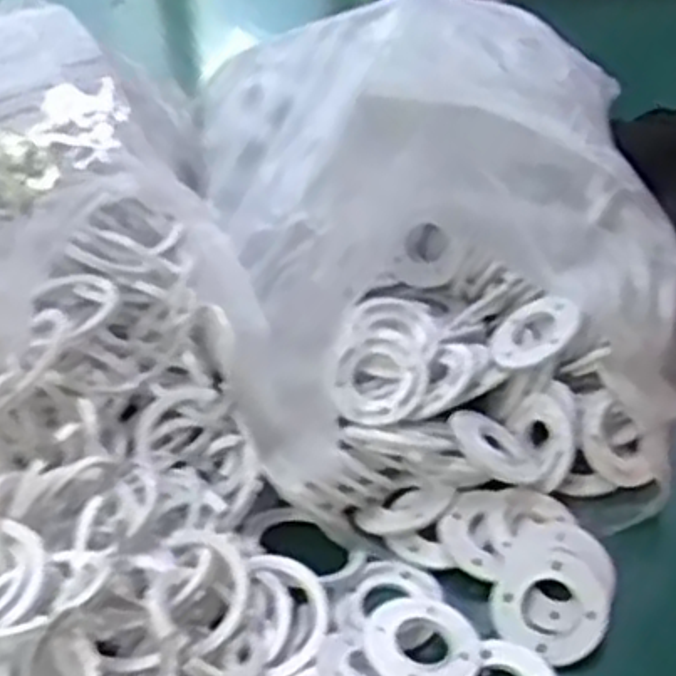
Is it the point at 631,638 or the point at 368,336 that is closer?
the point at 631,638

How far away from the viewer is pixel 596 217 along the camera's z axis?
0.500 m

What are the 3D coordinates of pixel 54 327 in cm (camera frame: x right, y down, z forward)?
(-12.0, -0.4, 44.5)

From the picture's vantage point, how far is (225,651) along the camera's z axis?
38.5 cm

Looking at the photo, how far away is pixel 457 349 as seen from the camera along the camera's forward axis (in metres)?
0.472

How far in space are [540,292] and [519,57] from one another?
0.455 ft

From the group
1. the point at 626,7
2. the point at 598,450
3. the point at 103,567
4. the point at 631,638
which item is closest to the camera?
the point at 103,567

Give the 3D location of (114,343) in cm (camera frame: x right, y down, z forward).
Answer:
(-10.6, 0.3, 50.0)

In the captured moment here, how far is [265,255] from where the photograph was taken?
474mm

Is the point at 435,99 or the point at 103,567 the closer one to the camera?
the point at 103,567

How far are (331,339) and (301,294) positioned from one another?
25 mm

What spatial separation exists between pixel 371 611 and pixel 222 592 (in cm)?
6.4

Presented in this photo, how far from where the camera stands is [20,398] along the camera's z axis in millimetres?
427

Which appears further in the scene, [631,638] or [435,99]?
[435,99]

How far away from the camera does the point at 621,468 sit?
447 mm

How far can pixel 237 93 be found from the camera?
61.8cm

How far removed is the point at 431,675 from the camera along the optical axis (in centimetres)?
37.4

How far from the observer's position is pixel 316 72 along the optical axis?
0.584m

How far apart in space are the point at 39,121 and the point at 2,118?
0.016 m

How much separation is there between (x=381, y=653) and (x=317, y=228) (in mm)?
187

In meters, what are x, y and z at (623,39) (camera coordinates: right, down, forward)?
(0.284, -0.297, 1.030)

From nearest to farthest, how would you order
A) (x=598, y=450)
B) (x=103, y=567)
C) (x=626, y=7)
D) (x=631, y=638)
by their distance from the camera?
(x=103, y=567), (x=631, y=638), (x=598, y=450), (x=626, y=7)

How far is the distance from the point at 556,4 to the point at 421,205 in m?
0.617
